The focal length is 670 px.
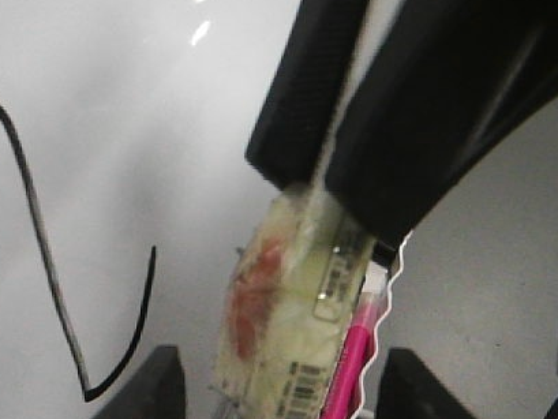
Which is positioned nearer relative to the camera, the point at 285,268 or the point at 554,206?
the point at 285,268

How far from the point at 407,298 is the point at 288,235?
1.285 meters

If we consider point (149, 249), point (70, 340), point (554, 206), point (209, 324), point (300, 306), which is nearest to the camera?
point (300, 306)

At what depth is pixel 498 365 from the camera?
129.7 cm

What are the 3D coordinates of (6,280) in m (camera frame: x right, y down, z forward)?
(-0.076, 0.020, 0.189)

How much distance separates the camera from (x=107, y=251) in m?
0.221

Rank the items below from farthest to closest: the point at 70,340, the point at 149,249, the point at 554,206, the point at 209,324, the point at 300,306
the point at 554,206 > the point at 209,324 > the point at 149,249 > the point at 70,340 > the point at 300,306

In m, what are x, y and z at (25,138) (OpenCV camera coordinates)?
(-0.075, -0.021, 0.199)

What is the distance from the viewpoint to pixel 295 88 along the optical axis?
0.140 metres

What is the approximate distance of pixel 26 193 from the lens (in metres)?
0.197

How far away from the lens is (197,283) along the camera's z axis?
0.259 meters

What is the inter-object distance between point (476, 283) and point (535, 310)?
0.127m

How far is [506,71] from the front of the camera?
0.128 m

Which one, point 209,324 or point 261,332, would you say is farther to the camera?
point 209,324

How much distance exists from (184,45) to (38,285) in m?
0.116

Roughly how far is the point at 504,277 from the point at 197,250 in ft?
4.273

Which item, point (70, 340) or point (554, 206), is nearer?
point (70, 340)

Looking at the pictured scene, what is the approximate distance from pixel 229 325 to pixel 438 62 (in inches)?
2.70

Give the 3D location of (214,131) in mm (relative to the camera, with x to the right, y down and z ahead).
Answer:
(-26, -32, 277)

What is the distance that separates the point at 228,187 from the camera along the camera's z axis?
0.924 feet

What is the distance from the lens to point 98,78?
0.742 ft

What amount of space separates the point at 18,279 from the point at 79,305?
0.076 ft

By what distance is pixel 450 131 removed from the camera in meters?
0.127
